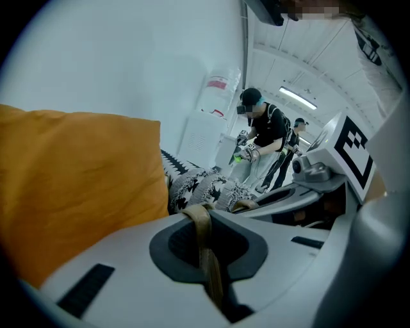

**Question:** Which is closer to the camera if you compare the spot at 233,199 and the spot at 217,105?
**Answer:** spot at 233,199

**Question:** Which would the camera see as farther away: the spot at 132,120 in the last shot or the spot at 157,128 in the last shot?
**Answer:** spot at 157,128 in the last shot

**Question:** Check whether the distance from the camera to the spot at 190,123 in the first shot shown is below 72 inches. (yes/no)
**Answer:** yes

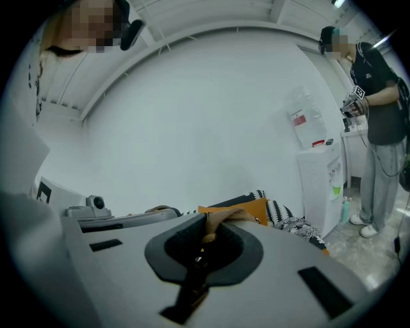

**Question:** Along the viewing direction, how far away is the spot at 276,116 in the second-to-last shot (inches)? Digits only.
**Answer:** 28.8

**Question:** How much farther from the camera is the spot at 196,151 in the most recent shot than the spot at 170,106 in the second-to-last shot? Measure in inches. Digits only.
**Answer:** 12.4

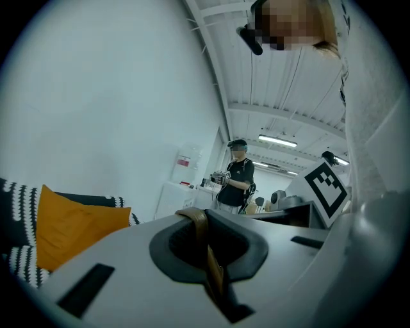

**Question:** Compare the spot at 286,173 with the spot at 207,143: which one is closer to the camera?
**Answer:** spot at 207,143

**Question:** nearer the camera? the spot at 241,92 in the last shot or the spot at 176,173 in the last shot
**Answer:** spot at 176,173 in the last shot

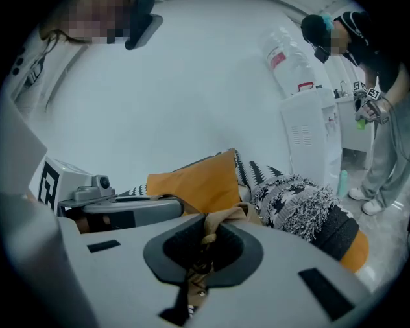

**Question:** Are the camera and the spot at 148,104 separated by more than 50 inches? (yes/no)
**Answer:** no

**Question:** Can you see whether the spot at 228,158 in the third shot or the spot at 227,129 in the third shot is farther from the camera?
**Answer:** spot at 228,158 in the third shot

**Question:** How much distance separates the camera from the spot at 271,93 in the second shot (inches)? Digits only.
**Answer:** 28.8

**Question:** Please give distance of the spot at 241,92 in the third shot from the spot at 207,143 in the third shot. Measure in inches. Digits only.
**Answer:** 55.2

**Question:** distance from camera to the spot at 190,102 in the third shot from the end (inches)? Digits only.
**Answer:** 33.9

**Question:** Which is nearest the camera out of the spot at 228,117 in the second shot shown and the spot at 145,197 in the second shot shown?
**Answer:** spot at 228,117 in the second shot shown

